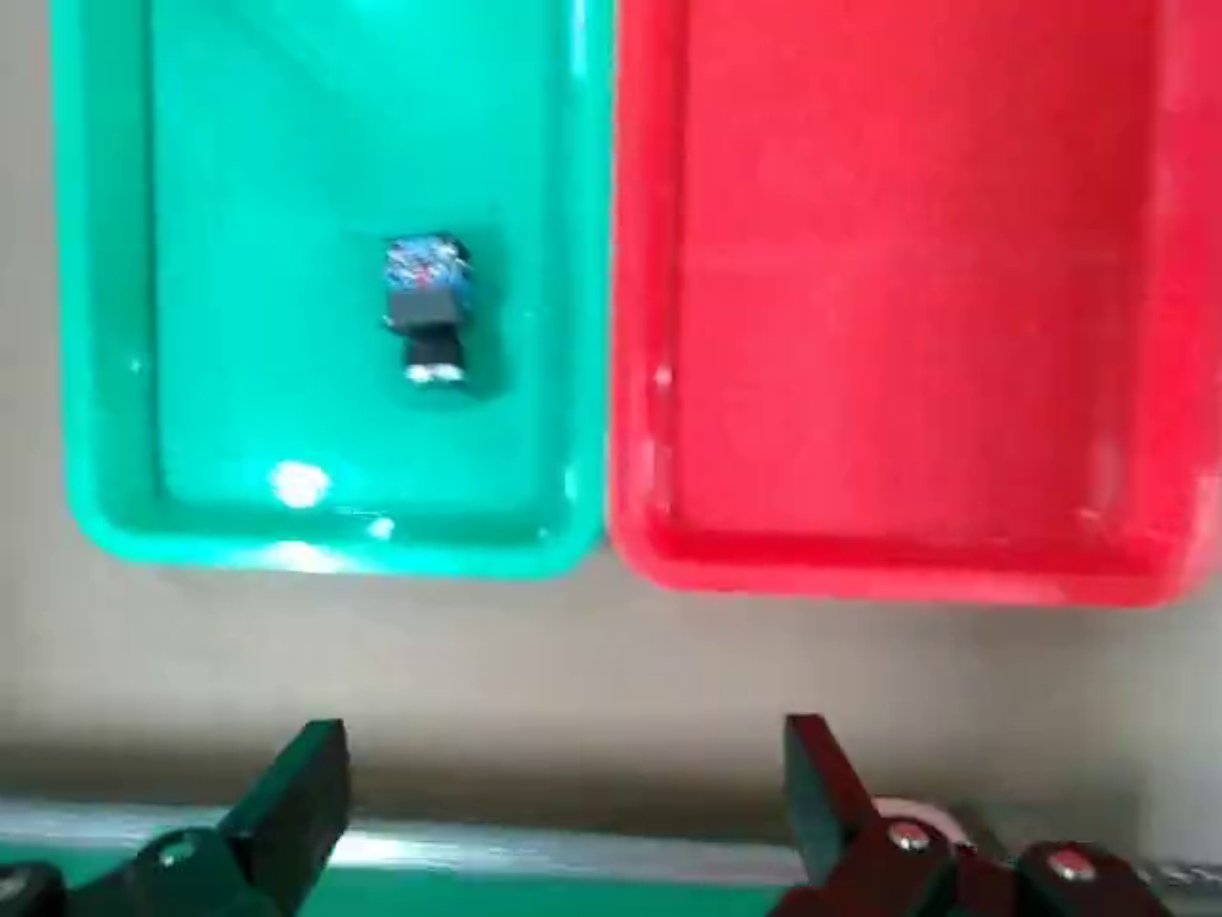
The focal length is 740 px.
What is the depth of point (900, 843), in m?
0.093
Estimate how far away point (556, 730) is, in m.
0.372
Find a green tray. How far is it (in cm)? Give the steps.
Pixel: (230, 440)
Edges: (60, 289), (608, 289)
Size in the image = 608 − 60 = 548 px
Physical size ≈ 26.7 cm
Distance from the camera = focal length × physical size / size in the image = 740 × 26.7 / 548 = 36.1 cm
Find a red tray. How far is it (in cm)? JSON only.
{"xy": [898, 287], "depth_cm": 34.3}
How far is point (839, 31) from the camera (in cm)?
33.8
